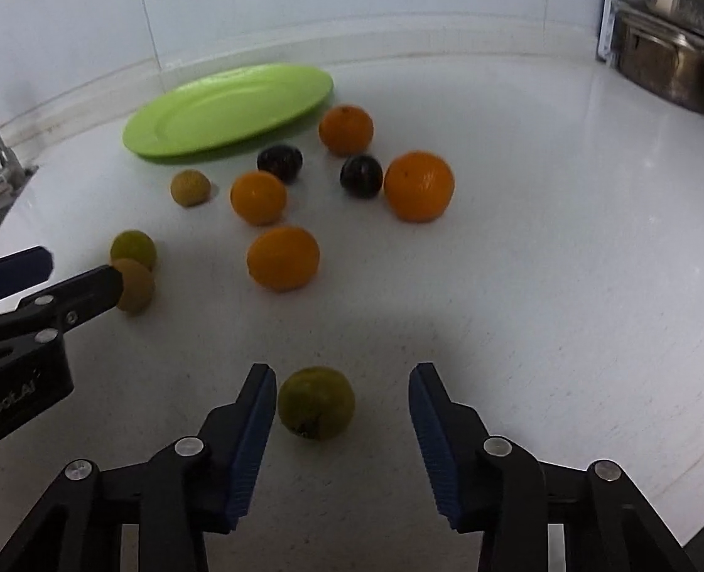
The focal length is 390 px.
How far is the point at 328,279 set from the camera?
0.641 feet

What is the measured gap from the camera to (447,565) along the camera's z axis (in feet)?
0.34

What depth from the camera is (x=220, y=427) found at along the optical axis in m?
0.08

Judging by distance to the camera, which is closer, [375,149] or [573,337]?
[573,337]

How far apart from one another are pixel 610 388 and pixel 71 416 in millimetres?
252

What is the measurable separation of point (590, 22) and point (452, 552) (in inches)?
30.03

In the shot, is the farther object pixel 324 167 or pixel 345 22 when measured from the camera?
pixel 345 22

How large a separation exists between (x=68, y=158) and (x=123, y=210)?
0.684ft

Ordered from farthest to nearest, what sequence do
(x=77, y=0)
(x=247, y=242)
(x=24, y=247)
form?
(x=77, y=0) → (x=24, y=247) → (x=247, y=242)

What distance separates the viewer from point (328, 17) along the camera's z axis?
1.352 feet

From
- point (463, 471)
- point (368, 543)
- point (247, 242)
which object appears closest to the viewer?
point (463, 471)

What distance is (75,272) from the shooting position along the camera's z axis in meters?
0.21

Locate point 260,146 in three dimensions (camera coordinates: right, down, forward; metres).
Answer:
(-0.075, -0.115, 0.300)

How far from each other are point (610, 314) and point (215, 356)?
0.643ft

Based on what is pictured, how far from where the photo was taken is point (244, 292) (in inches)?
7.58

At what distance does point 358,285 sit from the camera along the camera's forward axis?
0.630ft

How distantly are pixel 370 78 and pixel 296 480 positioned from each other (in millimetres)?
420

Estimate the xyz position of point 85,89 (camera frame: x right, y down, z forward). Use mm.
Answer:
(-357, -260, 377)

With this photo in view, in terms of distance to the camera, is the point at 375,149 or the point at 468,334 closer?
the point at 468,334

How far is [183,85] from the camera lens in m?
0.41

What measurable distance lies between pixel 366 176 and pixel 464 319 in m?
0.11

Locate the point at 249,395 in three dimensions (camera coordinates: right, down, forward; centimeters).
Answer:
(-2.7, 2.9, 9.6)

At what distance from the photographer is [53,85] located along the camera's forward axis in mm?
353
